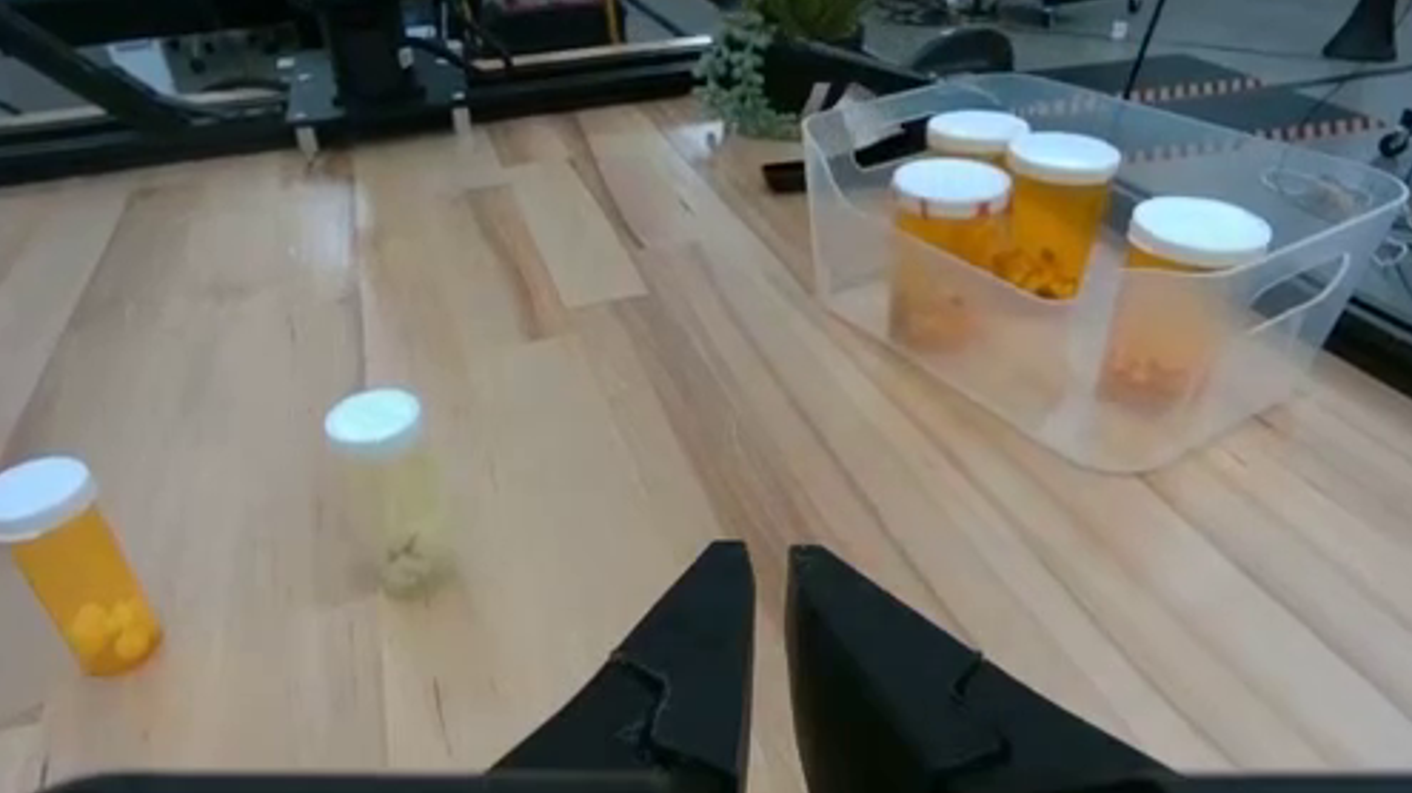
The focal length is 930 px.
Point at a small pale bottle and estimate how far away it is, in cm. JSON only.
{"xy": [389, 474], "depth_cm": 26.8}
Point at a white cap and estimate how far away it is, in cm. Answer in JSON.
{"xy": [32, 497], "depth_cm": 24.0}
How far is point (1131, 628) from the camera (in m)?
0.28
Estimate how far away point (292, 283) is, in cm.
48.4
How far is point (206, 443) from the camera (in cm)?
36.7
